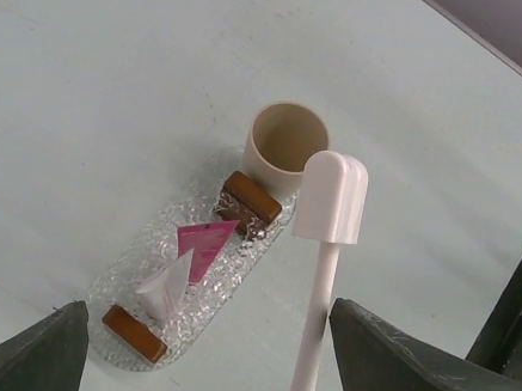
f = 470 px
To bring the tool in line with the tan paper cup at (287, 133), nudge it right.
Only counting the approach direction, the tan paper cup at (287, 133) is forward of the fingertip plane by 33.0 cm.
